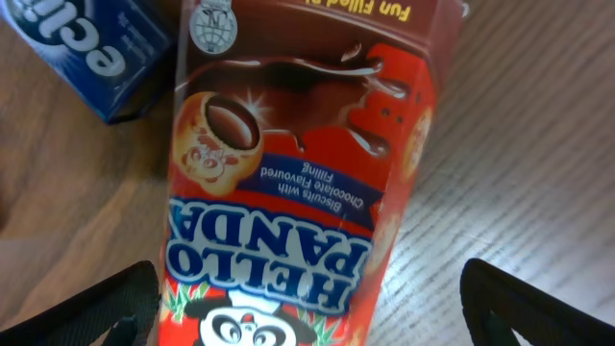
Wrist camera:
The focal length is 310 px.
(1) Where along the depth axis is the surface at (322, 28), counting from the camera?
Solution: 6.7 cm.
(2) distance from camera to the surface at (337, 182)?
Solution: 7.5 cm.
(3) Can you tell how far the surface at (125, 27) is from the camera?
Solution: 9.4 cm.
